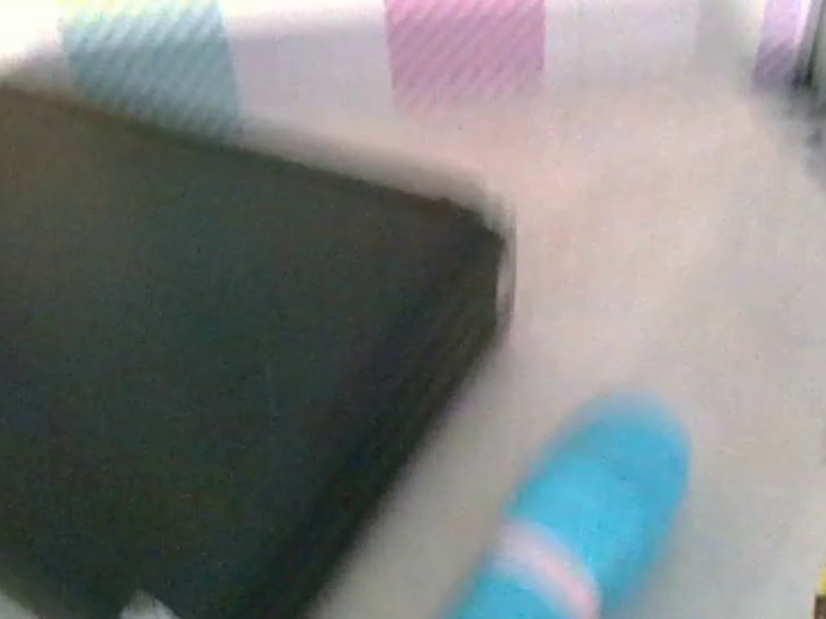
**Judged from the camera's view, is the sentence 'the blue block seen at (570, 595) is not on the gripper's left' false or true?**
true

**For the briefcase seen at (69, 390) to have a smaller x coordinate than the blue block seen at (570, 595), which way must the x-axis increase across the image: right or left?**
right

